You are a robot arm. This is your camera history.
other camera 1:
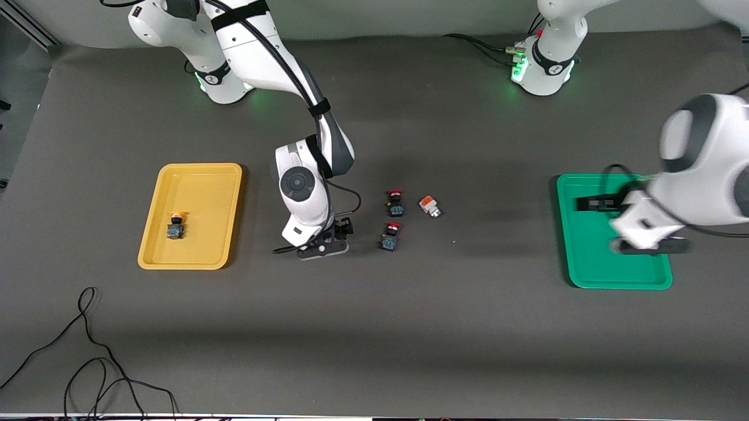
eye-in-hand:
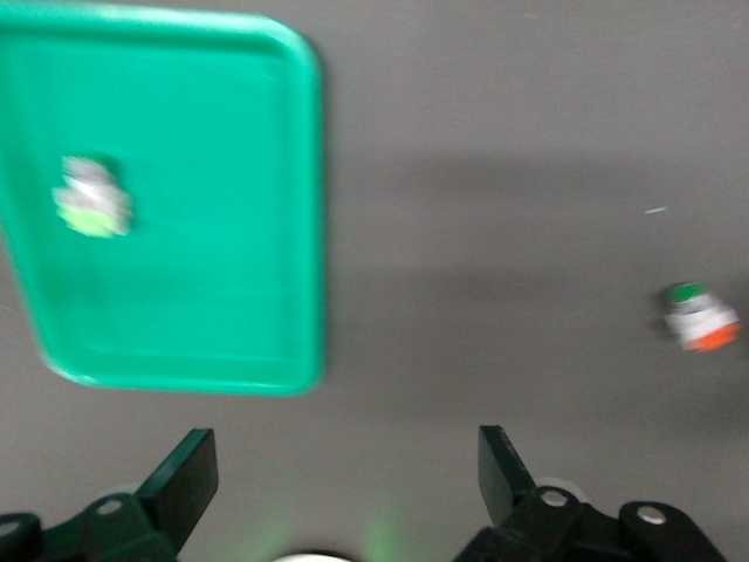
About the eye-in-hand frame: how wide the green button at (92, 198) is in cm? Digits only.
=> 6.8
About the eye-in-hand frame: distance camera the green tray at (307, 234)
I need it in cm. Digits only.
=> 37.8
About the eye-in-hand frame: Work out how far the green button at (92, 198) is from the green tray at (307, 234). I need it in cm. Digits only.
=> 17.8
